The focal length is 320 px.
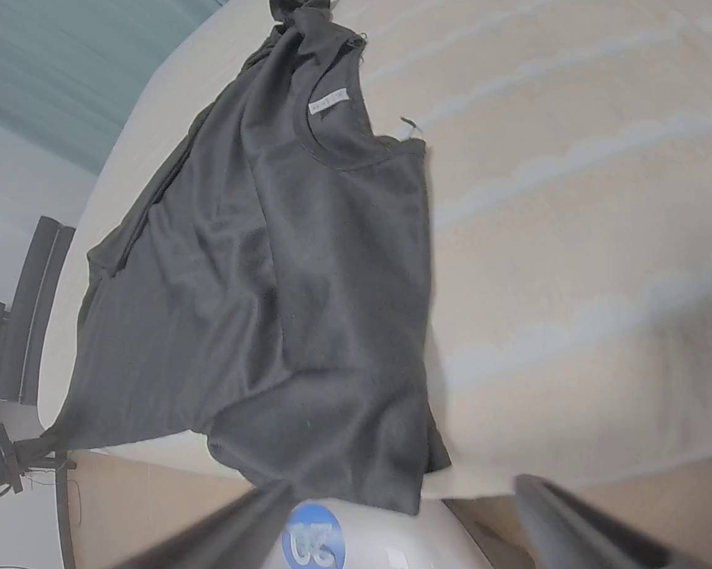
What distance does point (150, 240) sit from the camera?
1.200 ft

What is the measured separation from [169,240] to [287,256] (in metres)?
0.215

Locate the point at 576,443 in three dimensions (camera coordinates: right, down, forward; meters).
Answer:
(0.085, 0.061, 0.098)

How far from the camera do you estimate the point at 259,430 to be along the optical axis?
163mm

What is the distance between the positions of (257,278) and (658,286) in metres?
0.212

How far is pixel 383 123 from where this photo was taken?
20.7 cm

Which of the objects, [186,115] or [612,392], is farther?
[186,115]

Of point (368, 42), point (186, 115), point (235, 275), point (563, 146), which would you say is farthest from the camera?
point (186, 115)

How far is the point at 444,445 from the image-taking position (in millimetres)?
123

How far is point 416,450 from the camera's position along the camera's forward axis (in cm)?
11.9

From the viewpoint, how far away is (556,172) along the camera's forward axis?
131 millimetres

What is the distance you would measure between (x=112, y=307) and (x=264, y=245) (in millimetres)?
316

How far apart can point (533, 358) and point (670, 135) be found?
0.426 ft

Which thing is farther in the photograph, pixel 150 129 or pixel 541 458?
pixel 150 129

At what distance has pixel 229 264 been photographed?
0.231 meters

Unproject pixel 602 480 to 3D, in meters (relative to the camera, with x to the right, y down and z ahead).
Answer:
(0.101, 0.079, 0.094)

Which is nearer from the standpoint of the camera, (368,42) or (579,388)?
(579,388)

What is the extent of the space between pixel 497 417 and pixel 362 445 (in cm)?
5.9

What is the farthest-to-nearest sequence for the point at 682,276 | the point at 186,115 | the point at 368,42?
the point at 186,115
the point at 368,42
the point at 682,276

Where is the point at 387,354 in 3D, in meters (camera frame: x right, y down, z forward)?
(0.013, 0.030, 0.137)

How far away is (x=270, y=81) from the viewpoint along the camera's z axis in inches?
12.17

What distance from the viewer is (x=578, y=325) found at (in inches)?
4.19

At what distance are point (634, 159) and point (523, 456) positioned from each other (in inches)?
5.62
